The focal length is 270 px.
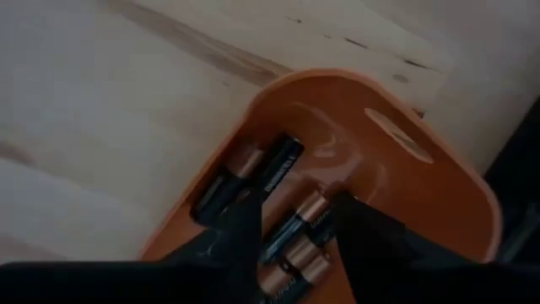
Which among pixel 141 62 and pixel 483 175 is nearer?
pixel 141 62

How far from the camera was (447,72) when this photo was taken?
135mm

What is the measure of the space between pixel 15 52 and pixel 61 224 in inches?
3.39

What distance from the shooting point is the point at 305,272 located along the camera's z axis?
0.140 m

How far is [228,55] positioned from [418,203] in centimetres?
11.7

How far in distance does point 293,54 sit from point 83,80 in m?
0.099

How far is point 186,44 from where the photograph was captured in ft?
0.408

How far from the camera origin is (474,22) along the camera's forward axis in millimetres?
129

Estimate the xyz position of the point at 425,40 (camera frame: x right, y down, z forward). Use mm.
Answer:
(74, -54, 130)

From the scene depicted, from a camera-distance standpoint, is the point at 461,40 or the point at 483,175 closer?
the point at 461,40

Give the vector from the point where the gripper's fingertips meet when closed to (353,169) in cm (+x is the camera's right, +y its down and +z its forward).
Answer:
(3.0, -1.1, 2.8)

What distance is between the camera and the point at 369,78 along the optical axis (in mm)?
133

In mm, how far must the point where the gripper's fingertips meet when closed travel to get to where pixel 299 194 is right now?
27

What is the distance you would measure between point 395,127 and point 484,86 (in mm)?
53

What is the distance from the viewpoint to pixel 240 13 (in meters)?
0.122

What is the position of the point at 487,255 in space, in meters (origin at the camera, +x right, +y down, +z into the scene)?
(0.094, 0.044, 0.119)

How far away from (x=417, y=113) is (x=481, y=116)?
0.035 metres

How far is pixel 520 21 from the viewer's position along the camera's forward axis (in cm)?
13.0

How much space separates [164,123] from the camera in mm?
134

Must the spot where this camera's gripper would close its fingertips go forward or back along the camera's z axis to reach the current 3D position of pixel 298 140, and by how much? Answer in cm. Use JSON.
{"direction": "forward", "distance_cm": 1.8}

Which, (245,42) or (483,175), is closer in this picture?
(245,42)

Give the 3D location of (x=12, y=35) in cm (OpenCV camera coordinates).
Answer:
(-11.4, -5.2, 11.9)

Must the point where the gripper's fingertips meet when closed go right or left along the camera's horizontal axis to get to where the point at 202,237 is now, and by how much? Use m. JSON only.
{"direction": "left", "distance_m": 0.028}

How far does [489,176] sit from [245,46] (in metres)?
0.147

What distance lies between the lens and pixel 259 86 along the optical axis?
13.2cm
